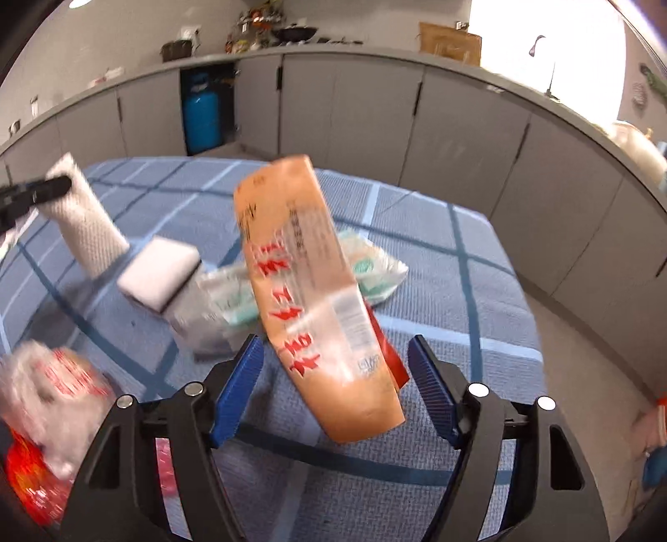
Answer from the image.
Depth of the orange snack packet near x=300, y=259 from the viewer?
0.125 m.

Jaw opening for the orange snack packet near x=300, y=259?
0.050 m.

